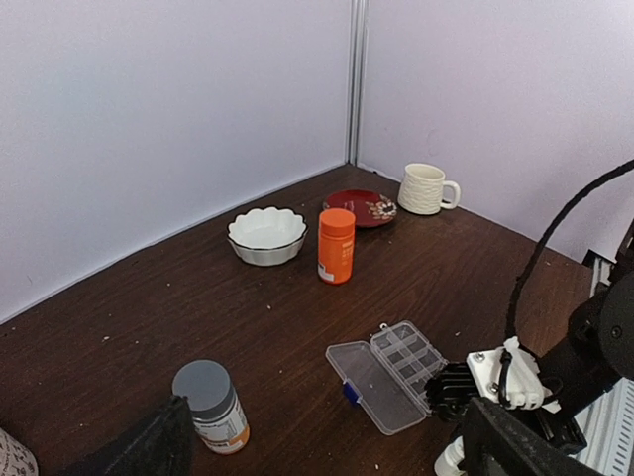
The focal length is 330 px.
Work out how long the labelled bottle at pixel (335, 220) is. Measure in inches. Number only. Answer: 4.6
What's the minimum gripper opening that fits around the labelled bottle at pixel (335, 220) (inches)? Number only. Answer: 2.0
how far away is the small white bottle at pixel (203, 382) from the camera in this shot
Measure in inches. Number only. Answer: 9.9
Guess how far the labelled bottle at pixel (335, 220) is from the lens. Measure in inches. Number only. Answer: 18.5
